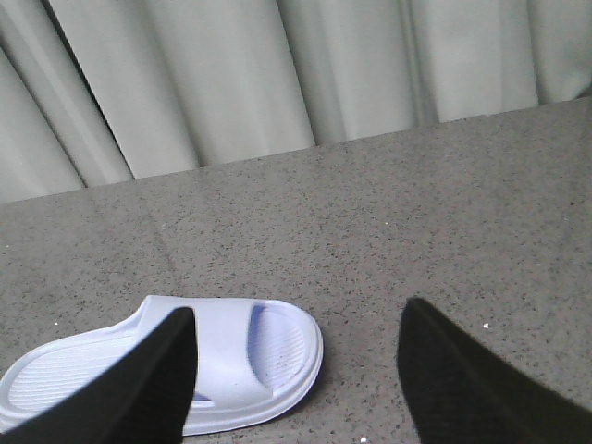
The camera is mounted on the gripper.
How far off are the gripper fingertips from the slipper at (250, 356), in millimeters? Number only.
196
